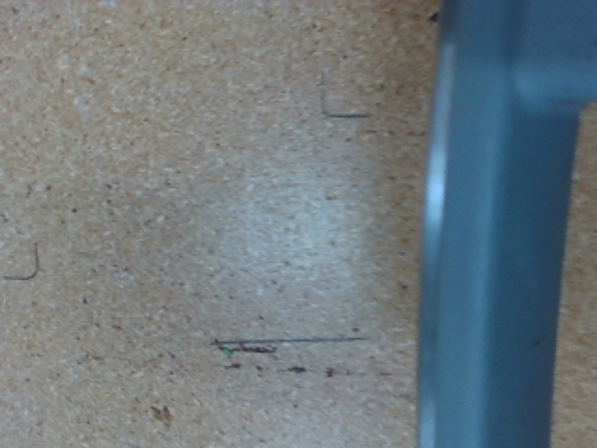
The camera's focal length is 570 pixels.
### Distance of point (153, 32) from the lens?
About 20.3 cm.

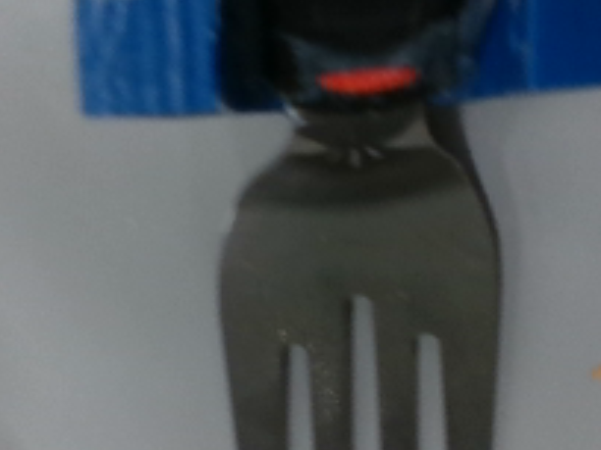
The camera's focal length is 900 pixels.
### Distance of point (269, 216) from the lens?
About 12.9 cm.

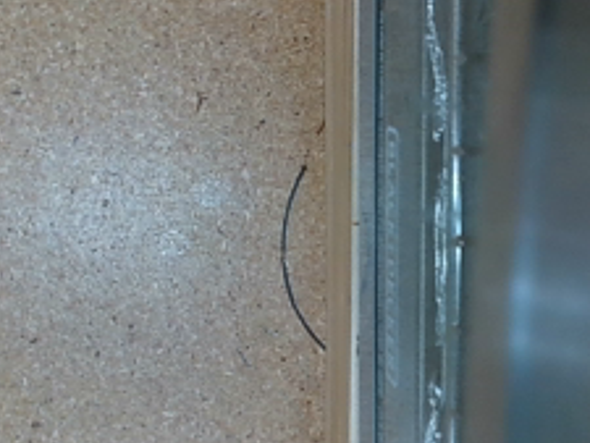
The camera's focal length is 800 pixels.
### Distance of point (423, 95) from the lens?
About 20.4 cm.

